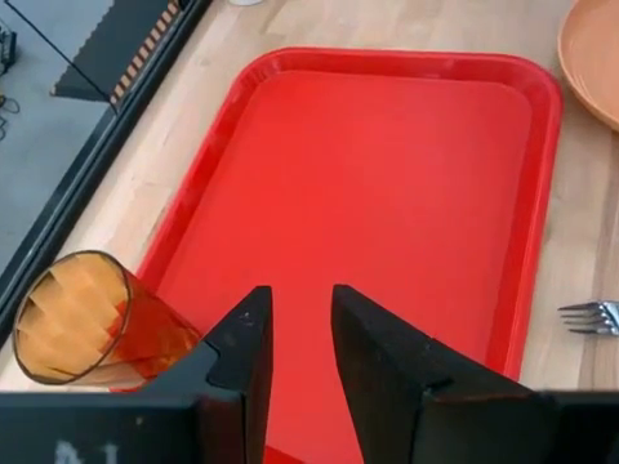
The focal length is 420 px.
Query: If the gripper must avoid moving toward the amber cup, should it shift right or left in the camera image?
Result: right
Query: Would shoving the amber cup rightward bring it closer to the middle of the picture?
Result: yes
